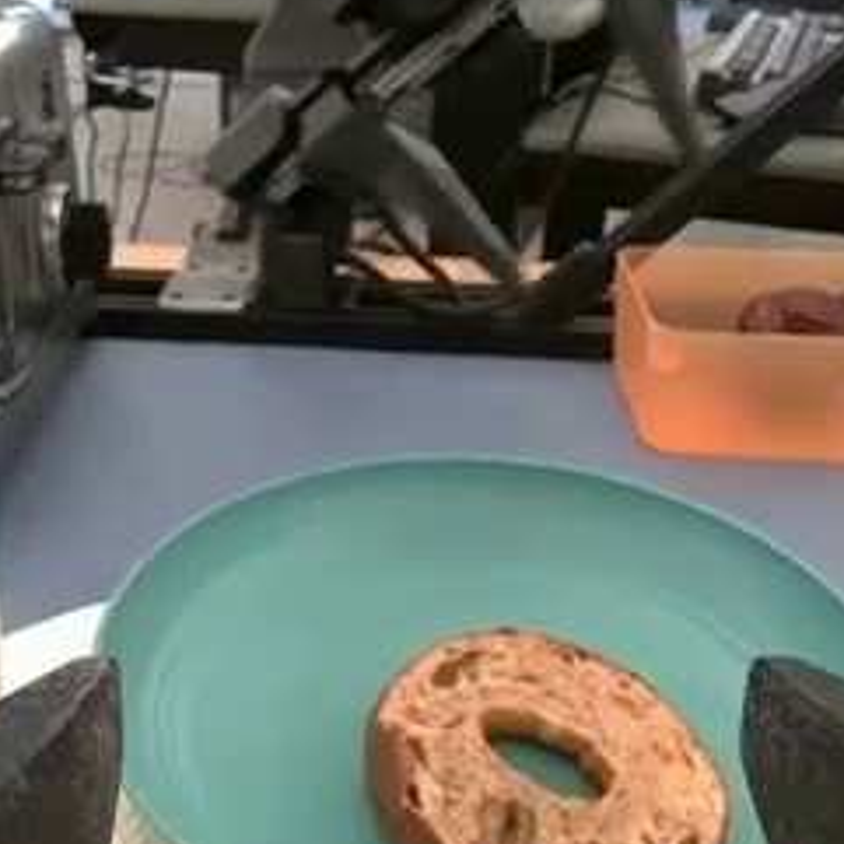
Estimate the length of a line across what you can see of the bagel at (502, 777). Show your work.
Physical size ≈ 10.4 cm
Edges: (368, 759), (726, 809)
Apparent size = √((726 − 368)² + (809 − 759)²) = 361 px
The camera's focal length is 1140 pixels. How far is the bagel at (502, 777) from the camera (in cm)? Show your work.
Distance from the camera = focal length × physical size / apparent size = 1140 × 10.4 / 361 = 32.8 cm
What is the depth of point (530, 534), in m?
0.454
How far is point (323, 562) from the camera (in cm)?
44.0
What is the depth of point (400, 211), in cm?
35.7
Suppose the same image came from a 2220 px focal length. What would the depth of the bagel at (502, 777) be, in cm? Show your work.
Distance from the camera = focal length × physical size / apparent size = 2220 × 10.4 / 361 = 64.0 cm
